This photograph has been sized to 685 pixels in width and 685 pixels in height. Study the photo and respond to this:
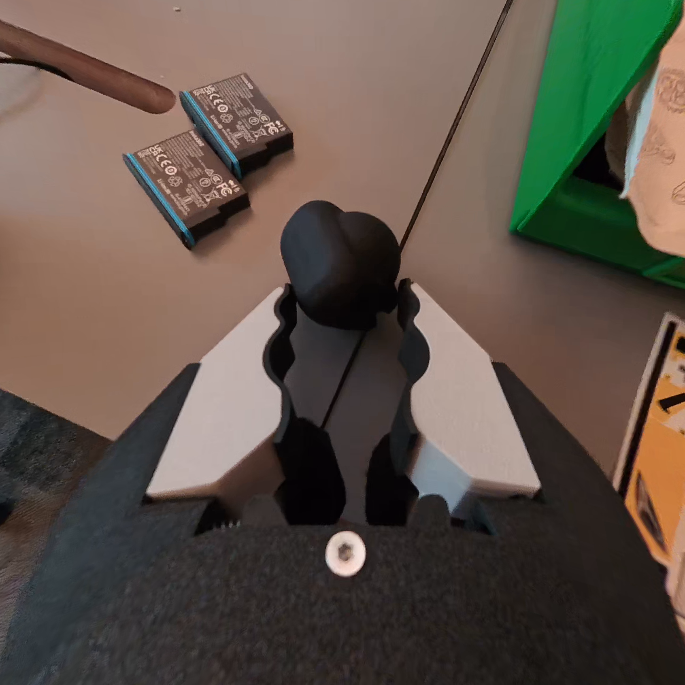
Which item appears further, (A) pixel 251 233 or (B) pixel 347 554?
(A) pixel 251 233

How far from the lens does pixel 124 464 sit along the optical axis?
69 millimetres

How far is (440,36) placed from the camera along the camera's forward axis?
0.206 meters

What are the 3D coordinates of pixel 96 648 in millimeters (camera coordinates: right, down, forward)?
(-31, 38, 44)

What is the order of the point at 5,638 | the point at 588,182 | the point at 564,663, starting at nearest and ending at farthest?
the point at 564,663 → the point at 588,182 → the point at 5,638

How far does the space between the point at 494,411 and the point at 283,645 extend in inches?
2.38

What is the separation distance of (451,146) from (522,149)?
44 millimetres

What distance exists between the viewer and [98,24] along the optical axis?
196 millimetres

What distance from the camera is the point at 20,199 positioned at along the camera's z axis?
0.169 metres

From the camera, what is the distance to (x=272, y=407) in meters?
0.080

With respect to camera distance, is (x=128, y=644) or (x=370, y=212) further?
(x=370, y=212)

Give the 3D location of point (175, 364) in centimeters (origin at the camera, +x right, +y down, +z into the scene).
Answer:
(-7.7, 1.0, 15.4)

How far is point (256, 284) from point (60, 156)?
130mm

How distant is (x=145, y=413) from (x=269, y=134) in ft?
0.515

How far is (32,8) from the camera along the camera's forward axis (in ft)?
0.641

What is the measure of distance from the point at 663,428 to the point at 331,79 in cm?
26.3

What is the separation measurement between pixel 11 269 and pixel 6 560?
37.47 inches

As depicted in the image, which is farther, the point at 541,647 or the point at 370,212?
the point at 370,212

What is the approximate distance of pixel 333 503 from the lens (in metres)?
0.144

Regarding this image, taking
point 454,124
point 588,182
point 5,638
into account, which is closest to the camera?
point 588,182

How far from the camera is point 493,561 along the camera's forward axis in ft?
0.164

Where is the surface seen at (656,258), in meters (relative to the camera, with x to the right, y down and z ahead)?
(0.134, -0.036, 0.134)

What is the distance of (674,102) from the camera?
125 mm
